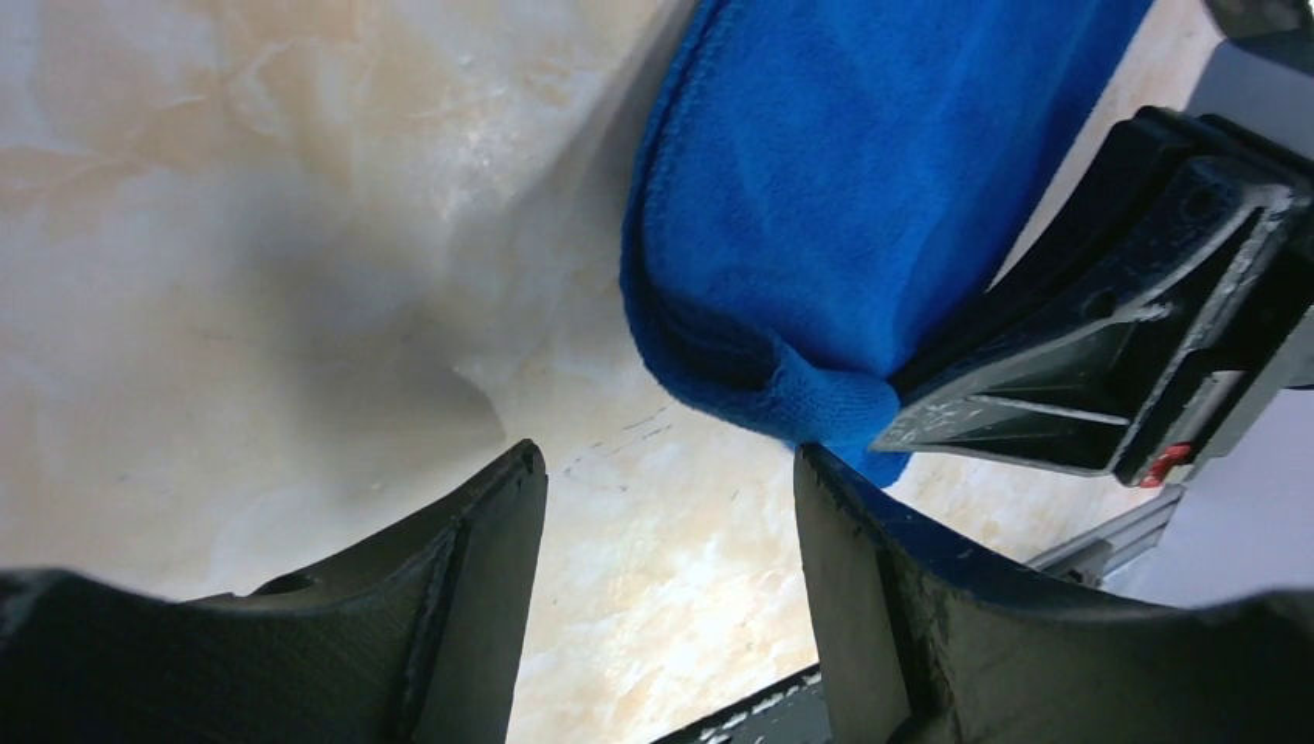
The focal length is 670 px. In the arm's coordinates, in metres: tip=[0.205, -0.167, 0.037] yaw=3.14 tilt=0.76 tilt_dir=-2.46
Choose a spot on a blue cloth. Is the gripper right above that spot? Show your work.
Blue cloth: pixel (863, 124)
Spot straight below the gripper: (598, 410)
Error right in the picture ≈ 0.080 m
Error up in the picture ≈ 0.067 m
Picture right, in the arm's axes = (cos(yaw), sin(yaw)) = (cos(3.14), sin(3.14)) = (-1.000, 0.002)
Picture up, in the arm's axes = (-sin(yaw), cos(yaw)) = (-0.002, -1.000)
Move = error right * picture right + error up * picture up = 0.080 * (-1.000, 0.002) + 0.067 * (-0.002, -1.000) = (-0.080, -0.067) m
New position = tip + move = (0.205, -0.167) + (-0.080, -0.067) = (0.125, -0.234) m
Distance to move = sqrt((-0.080)^2 + (-0.067)^2) = 0.104 m
Lined up (within 0.02 m)? 0.104 >= 0.02, so no
